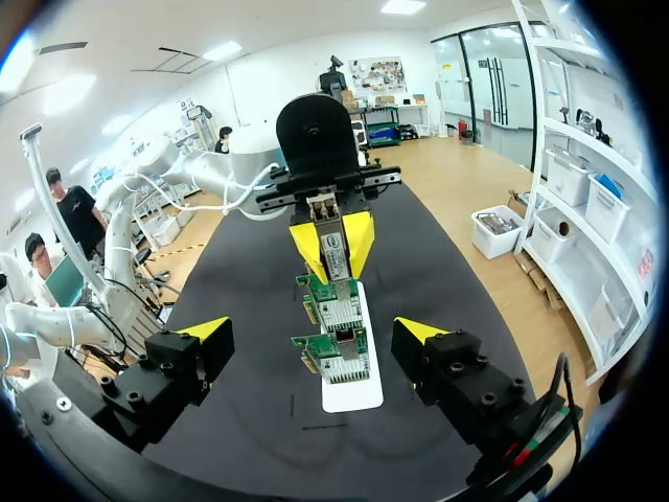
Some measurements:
- Say how far the point at (185, 106) is from the cards located at (337, 329). Measure in m. No need to be exact.
- It's about 4.9 metres.
- Is distance camera to the point at (185, 106) smaller than 5.5 metres?
- yes
- Work out how far the point at (425, 238) is from the point at (320, 179). Measure in m. No need to be exact.
- About 0.3 metres, straight-line.
- Less than 5 metres between the lens and the point at (419, 86)?
- yes
- What's the distance to the cards located at (337, 329) from the camera position in m? No need to be exact.
- About 0.2 metres from the camera.
- how far away is the point at (320, 179) from the camera in this shot
Measure in m. No need to be exact.
- 0.2 metres, roughly.
- Estimate the camera's range to the point at (356, 409). Measure in m. No need to be exact.
- Estimated at 0.2 metres.
- what depth is the point at (425, 238) at
Measure in m. No need to be exact.
- 0.4 metres.
